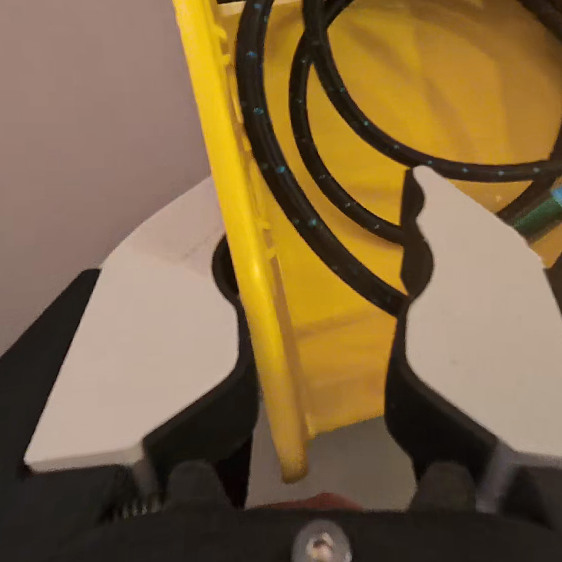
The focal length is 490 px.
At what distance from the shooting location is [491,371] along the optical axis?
72 millimetres

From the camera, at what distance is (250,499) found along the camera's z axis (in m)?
0.195

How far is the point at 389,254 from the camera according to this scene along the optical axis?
190 millimetres

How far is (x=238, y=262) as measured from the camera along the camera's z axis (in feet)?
0.313

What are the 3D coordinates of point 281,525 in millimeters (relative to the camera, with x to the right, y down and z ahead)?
(1, 25, 55)

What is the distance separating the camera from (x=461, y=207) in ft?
0.339

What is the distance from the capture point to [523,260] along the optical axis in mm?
89

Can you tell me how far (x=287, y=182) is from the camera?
0.391ft

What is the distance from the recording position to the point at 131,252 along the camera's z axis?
99 millimetres

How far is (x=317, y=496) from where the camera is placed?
196 millimetres
